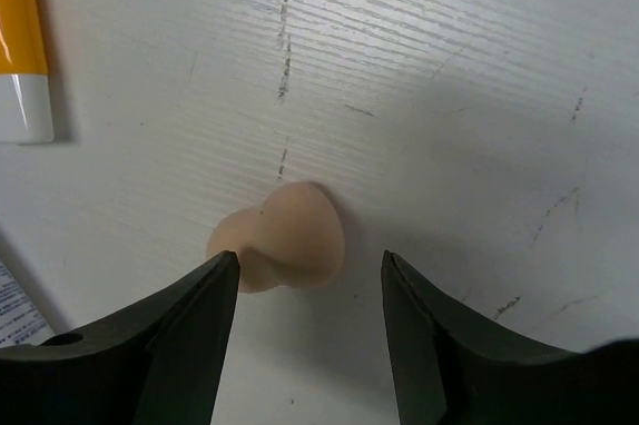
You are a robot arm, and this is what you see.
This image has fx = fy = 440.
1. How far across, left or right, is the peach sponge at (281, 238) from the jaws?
Left: 0.9 cm
